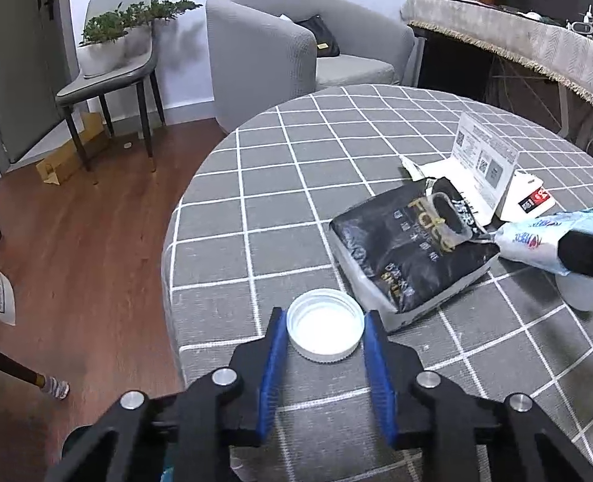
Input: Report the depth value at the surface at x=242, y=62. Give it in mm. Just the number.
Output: 864
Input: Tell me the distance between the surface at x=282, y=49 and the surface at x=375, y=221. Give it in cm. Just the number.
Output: 77.1
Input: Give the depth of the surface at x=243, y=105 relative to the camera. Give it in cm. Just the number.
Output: 97.8
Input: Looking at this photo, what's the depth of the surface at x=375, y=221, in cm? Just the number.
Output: 13.5
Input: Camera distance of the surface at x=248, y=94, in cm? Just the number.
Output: 93.1
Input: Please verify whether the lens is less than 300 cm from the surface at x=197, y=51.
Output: Yes.
